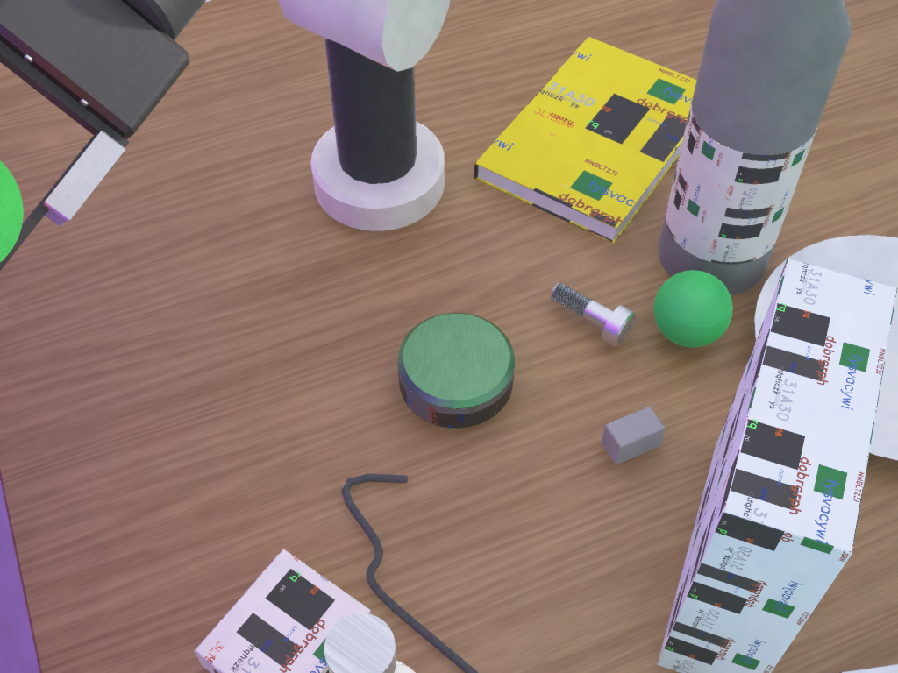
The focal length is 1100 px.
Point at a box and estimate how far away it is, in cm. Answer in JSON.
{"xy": [783, 475], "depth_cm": 54.1}
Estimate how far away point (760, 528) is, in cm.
52.8
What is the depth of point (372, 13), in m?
0.74
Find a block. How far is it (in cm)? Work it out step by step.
Position in the image: (632, 435)
Opposite edges: (604, 447), (661, 423)
Size in pixels = sqrt((661 - 604)^2 + (447 - 423)^2) = 62 px
Actual size: about 4.3 cm
Distance = focal length * actual size / size in pixels = 1100 * 4.3 / 62 = 76.3 cm
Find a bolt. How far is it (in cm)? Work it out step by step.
Position in the image: (597, 314)
Opposite edges: (552, 292), (629, 331)
Size in pixels = sqrt((629 - 552)^2 + (331 - 292)^2) = 86 px
Actual size: about 6.8 cm
Distance = focal length * actual size / size in pixels = 1100 * 6.8 / 86 = 87.0 cm
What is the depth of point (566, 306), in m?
0.85
